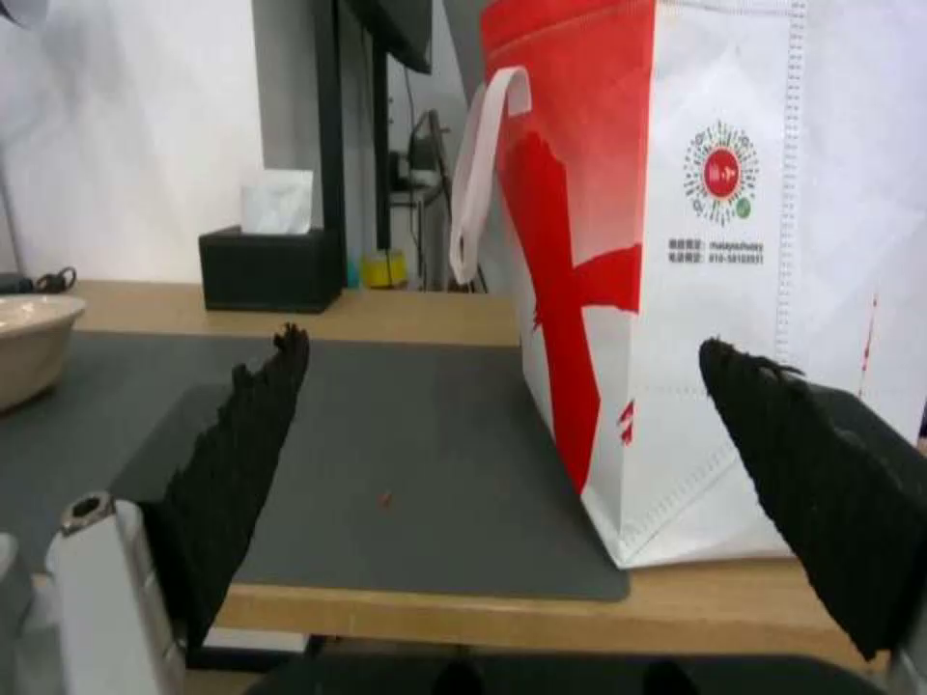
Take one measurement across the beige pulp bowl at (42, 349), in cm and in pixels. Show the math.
True size: about 10.9 cm
Edges: (42, 295), (42, 390)
Size in the image = 390 - 295 = 95 px
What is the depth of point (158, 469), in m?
0.07
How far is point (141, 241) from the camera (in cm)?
94.2
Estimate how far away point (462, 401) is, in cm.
53.5
